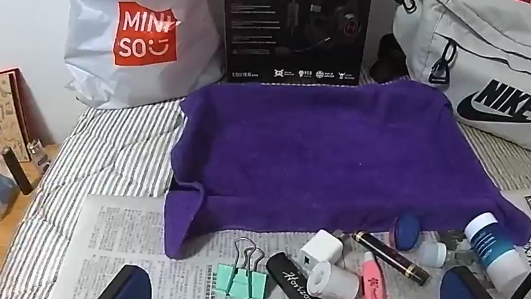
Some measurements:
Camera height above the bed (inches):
10.3
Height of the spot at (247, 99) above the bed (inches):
1.1
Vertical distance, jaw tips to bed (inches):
5.8
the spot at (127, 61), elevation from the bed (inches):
3.6
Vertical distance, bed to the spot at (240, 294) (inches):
0.0
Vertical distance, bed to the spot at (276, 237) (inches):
0.0
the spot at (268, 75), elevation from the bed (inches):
0.8
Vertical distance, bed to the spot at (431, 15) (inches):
6.0
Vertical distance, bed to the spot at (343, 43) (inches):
3.1
